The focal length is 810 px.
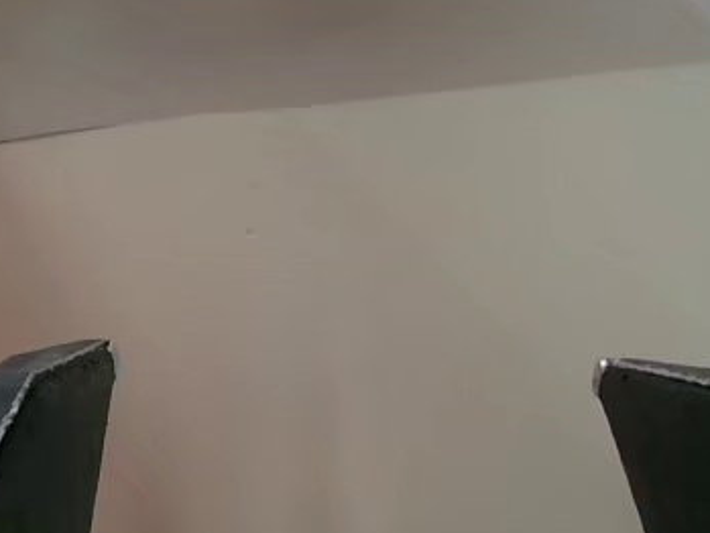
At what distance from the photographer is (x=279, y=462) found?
0.176 meters

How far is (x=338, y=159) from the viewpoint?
10.30 inches

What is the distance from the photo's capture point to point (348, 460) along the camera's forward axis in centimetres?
17.7

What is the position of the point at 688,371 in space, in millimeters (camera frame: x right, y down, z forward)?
(36, 11, 88)

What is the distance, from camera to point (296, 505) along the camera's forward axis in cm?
16.8

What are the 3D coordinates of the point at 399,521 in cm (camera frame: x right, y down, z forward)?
(0.9, 5.3, 16.5)

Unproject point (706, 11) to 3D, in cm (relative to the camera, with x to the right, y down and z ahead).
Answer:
(14.0, -10.1, 33.9)

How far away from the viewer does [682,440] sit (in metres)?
0.084

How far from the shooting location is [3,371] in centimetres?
7.6

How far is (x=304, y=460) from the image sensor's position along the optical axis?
0.177 meters

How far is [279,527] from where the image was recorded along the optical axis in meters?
0.164

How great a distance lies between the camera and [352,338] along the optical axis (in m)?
0.205
